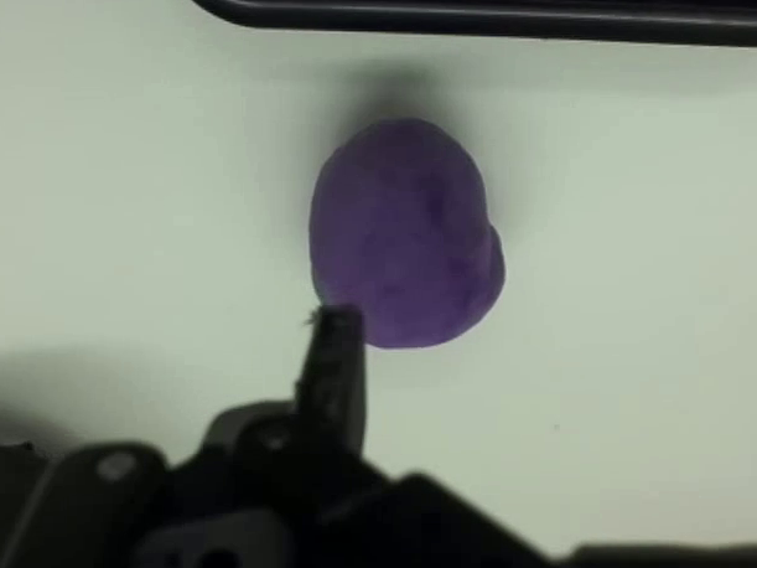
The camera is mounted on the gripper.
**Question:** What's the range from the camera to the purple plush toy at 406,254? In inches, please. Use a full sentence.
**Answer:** Seen from the camera, the purple plush toy at 406,254 lies at a depth of 11.5 inches.

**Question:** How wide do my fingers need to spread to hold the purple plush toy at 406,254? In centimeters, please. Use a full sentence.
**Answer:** The width across the purple plush toy at 406,254 works out to 6.1 centimeters.

